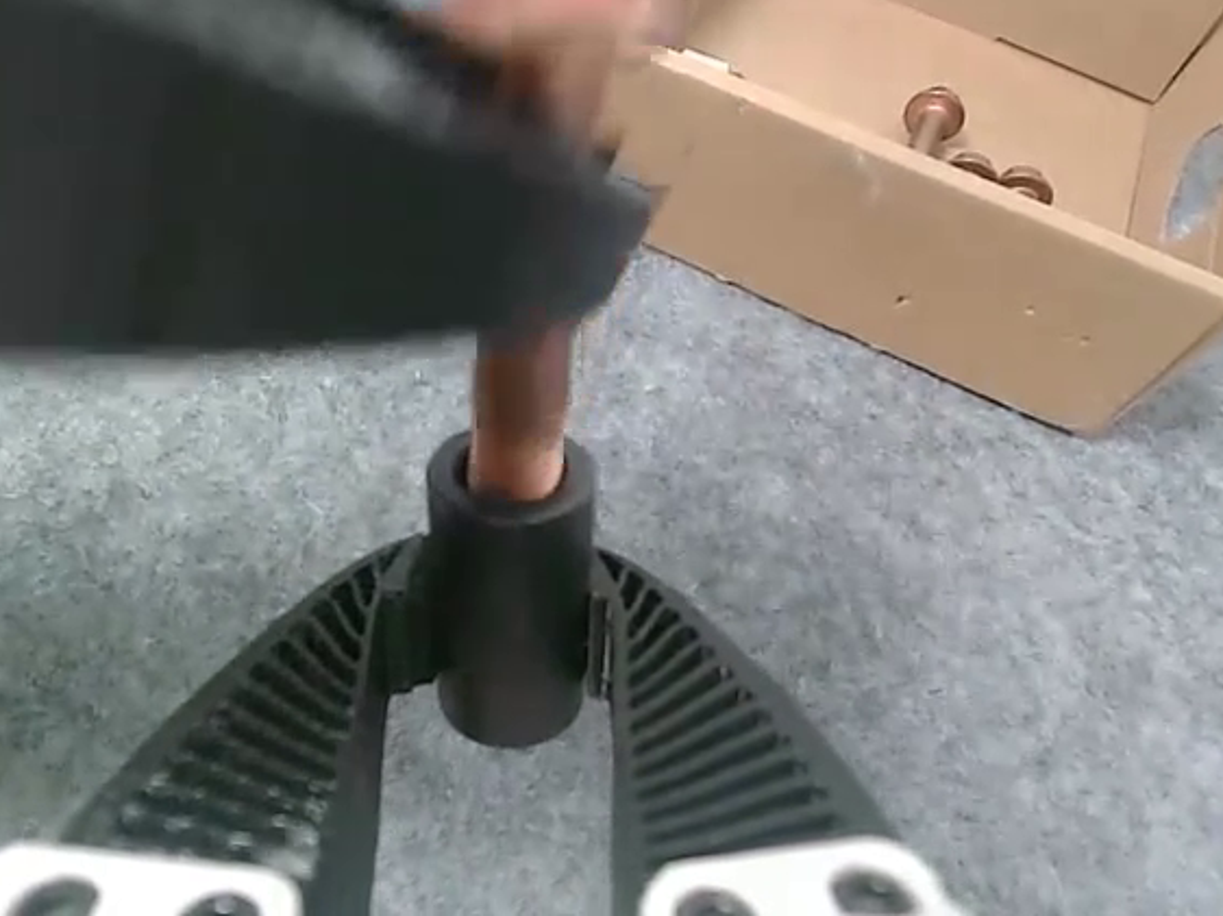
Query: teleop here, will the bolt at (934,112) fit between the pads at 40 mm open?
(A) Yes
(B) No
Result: A
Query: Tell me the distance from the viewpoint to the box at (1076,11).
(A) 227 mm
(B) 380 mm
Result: B
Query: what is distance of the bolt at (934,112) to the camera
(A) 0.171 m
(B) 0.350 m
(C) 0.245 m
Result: B
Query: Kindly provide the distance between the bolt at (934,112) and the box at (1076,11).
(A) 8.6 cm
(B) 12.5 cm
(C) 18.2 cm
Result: A
